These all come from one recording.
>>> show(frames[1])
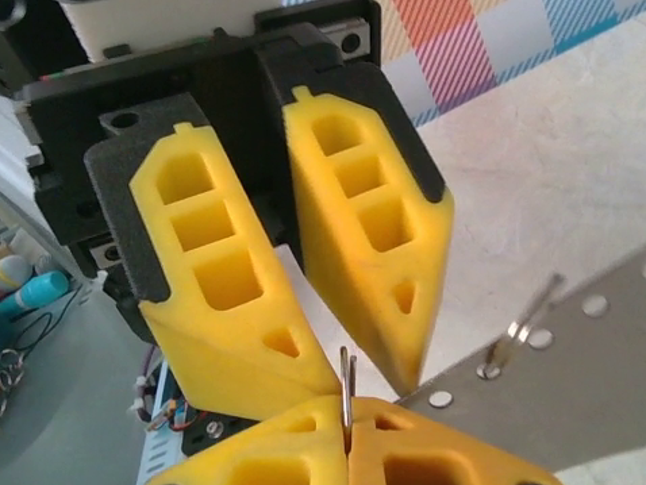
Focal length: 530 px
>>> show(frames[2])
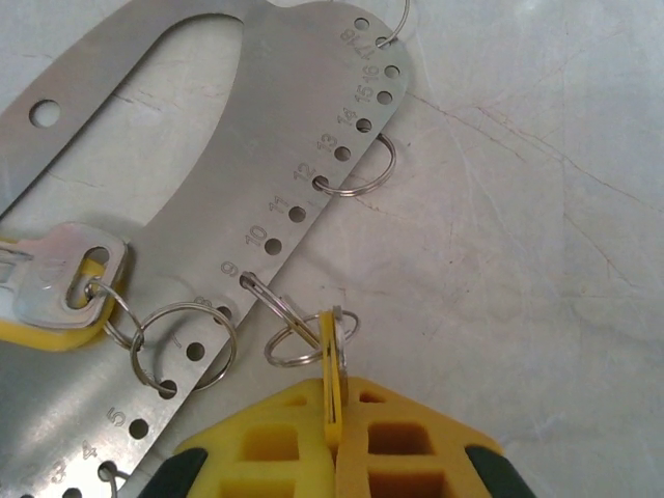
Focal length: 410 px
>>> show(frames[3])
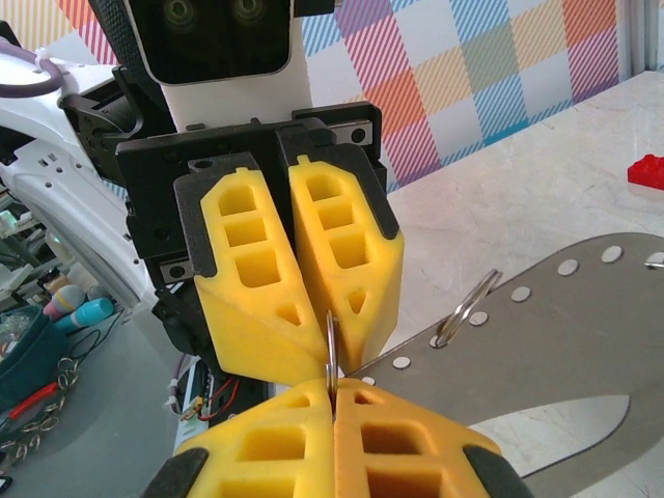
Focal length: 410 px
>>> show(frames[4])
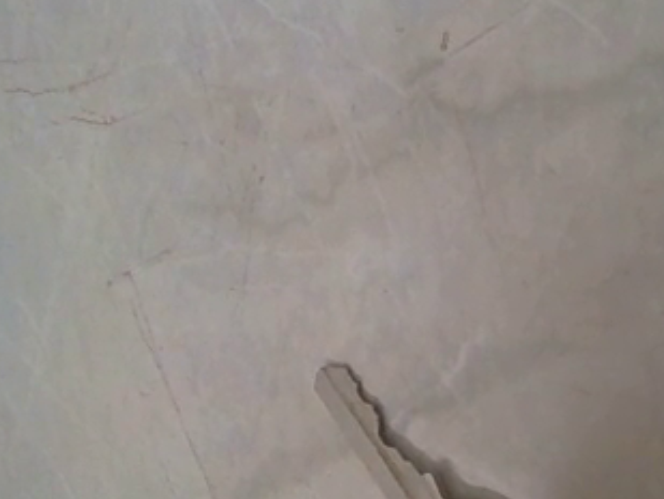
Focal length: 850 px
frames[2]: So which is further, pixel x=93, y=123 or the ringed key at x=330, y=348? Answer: Pixel x=93, y=123.
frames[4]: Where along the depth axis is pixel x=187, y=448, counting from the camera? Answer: 13.3 centimeters.
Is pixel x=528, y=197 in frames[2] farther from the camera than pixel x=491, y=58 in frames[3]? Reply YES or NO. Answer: NO.
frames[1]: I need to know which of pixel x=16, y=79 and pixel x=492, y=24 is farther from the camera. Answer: Pixel x=492, y=24.
